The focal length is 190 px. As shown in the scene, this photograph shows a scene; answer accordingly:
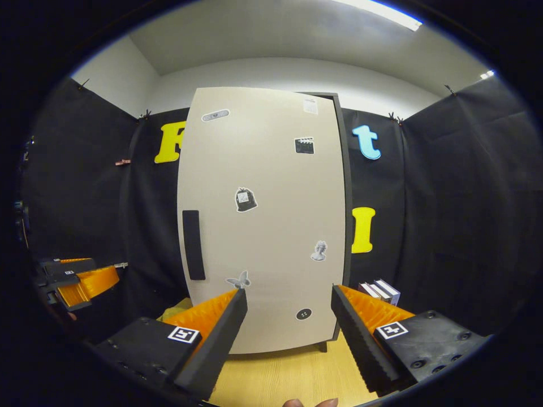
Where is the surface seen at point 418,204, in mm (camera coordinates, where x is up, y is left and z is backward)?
(1, -819, -764)

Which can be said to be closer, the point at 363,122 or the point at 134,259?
the point at 134,259

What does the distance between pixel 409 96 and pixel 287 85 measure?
1.207m

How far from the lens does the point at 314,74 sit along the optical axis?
1135 millimetres

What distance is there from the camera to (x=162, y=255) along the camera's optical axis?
2.541 feet

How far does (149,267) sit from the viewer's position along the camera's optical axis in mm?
751

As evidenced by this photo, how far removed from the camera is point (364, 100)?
3.687 ft

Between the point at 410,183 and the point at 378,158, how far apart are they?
10.91 inches

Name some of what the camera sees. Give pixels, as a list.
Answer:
- door [265,226]

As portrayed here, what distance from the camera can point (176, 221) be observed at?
2.671ft

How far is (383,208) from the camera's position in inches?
38.52

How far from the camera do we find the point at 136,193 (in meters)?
0.771

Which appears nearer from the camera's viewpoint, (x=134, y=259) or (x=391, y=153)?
(x=134, y=259)

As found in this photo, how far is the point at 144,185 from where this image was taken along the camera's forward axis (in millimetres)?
788

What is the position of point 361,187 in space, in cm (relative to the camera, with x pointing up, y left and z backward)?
(10.9, -53.8, -99.0)

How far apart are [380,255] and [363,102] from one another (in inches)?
53.08

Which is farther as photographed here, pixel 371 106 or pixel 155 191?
pixel 371 106

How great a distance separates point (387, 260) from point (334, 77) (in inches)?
67.79
